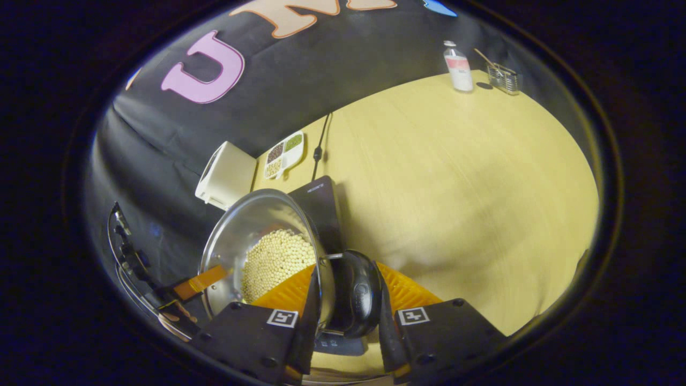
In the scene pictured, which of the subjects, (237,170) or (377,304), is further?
(237,170)

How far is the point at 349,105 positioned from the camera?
476 mm

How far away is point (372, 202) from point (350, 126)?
261mm

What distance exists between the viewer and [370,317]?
3.38 inches

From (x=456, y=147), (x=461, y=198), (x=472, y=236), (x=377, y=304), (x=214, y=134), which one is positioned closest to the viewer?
(x=377, y=304)

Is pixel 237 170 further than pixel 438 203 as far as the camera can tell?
Yes

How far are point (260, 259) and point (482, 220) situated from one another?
1.142ft

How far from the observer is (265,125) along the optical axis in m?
0.489

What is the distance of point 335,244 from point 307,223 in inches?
3.70

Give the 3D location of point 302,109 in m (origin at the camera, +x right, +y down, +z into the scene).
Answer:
(-0.129, -0.312, 0.463)

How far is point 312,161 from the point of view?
435 millimetres

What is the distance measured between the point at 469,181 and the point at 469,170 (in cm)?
2.5

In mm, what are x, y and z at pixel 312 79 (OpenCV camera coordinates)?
(-87, -377, 369)

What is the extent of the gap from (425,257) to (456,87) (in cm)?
47.3

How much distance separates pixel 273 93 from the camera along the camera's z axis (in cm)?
38.4

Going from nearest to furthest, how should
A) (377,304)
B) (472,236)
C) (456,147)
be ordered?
(377,304) → (472,236) → (456,147)

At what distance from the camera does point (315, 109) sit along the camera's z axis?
1.553 ft

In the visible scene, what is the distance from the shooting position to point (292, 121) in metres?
0.500

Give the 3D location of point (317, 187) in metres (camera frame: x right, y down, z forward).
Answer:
(-0.045, -0.019, 0.298)

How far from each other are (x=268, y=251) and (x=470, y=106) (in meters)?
0.544

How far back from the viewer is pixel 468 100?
27.8 cm

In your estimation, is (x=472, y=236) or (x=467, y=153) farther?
(x=467, y=153)

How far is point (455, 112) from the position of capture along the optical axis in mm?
286
